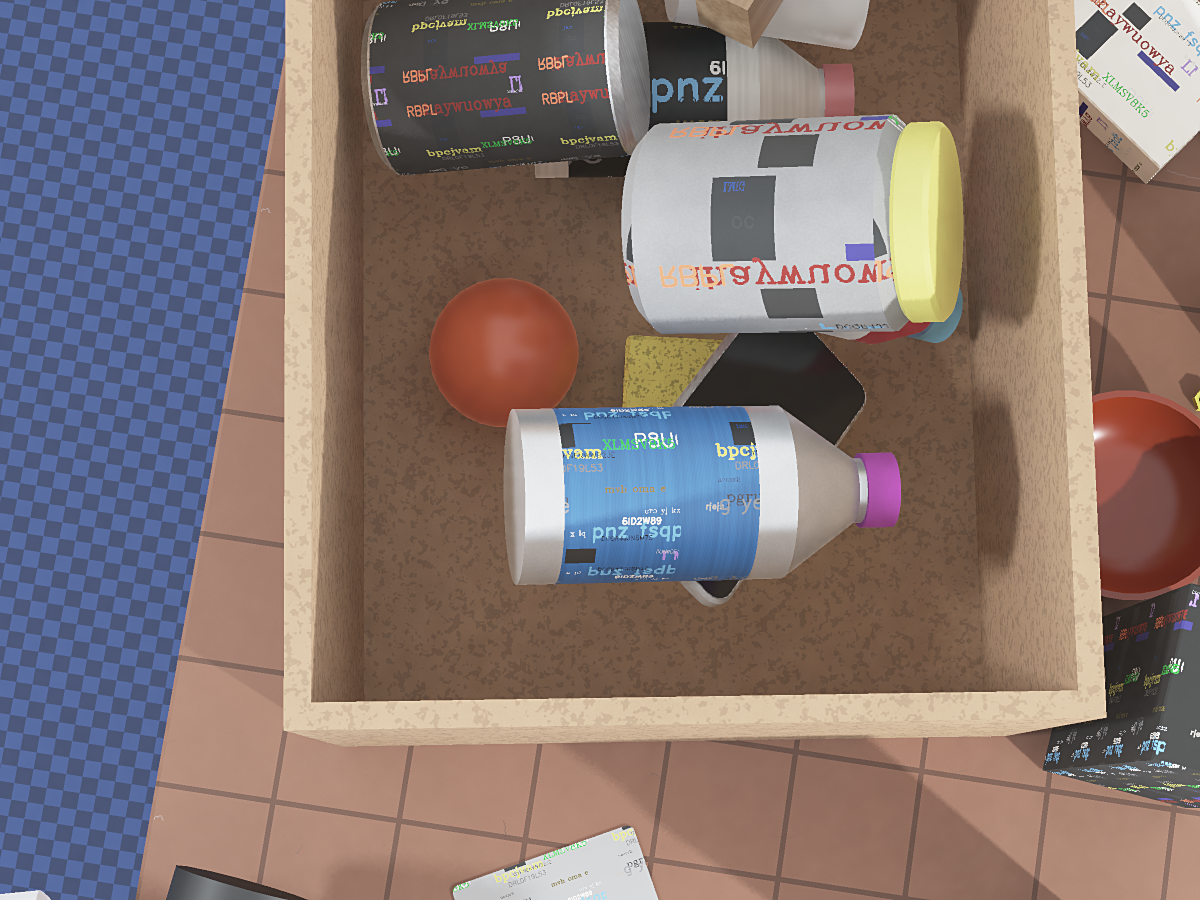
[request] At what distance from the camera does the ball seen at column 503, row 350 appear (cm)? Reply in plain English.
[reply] The ball seen at column 503, row 350 sits 107.4cm from the camera.
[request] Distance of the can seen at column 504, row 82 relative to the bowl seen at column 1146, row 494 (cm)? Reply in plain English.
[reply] The straight-line distance between the bowl seen at column 1146, row 494 and the can seen at column 504, row 82 is 35.6cm.
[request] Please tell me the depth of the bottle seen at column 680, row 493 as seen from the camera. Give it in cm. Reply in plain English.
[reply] The depth of the bottle seen at column 680, row 493 is 94.4cm.
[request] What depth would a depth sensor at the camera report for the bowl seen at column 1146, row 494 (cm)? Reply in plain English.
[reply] The bowl seen at column 1146, row 494 has a depth from the camera of 113.2cm.
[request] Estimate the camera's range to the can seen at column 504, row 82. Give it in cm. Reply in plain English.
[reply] The can seen at column 504, row 82 appears at a camera distance of 101.6cm.
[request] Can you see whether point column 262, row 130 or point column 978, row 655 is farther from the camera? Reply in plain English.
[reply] For point column 262, row 130 versus point column 978, row 655, the deeper object is point column 262, row 130.
